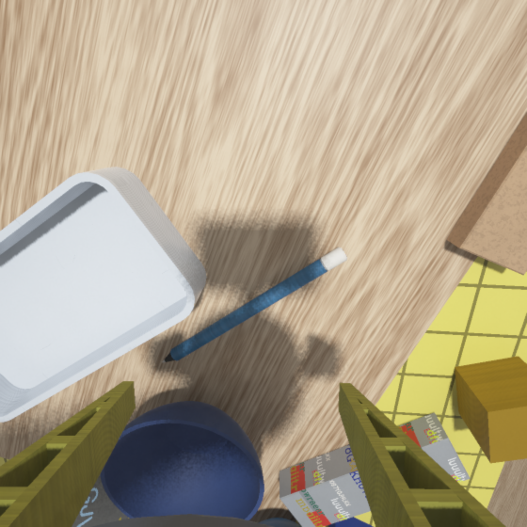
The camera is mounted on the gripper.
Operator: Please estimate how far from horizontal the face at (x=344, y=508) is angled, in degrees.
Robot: 0°
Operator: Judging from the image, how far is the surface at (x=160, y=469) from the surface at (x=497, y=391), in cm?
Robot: 22.2 cm
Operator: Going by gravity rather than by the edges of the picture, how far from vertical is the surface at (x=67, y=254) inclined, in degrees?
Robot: 90°
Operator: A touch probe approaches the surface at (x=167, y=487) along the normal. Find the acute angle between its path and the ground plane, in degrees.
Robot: 33°
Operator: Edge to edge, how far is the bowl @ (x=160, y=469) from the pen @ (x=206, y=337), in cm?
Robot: 2.5 cm
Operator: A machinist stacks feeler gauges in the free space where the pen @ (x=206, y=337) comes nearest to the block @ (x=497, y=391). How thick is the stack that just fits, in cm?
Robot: 10.5 cm
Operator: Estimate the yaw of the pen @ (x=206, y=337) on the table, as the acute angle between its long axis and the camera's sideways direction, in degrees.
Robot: 35°
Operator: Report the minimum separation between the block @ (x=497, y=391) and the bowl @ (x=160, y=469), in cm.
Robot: 12.9 cm
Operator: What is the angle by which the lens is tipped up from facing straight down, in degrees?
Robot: 21°
